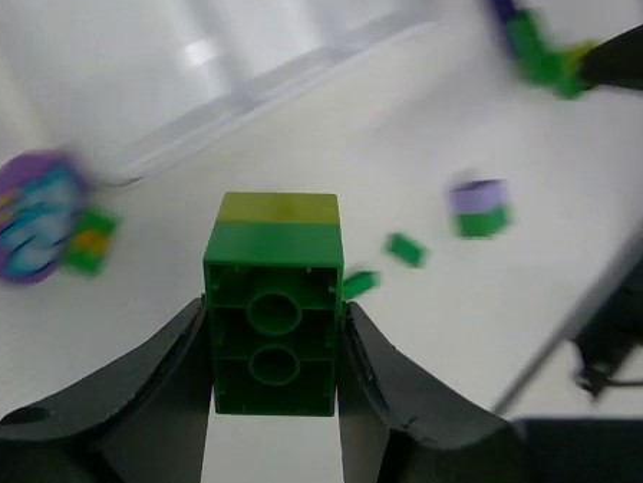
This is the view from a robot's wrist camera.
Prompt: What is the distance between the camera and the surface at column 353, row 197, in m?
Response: 0.421 m

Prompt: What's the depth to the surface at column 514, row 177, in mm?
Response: 553 mm

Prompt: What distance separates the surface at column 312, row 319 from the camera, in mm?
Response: 141 mm

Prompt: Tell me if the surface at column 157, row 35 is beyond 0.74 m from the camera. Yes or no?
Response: no

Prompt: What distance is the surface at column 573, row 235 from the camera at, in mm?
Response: 622 mm

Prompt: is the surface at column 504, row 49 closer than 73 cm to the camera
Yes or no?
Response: yes

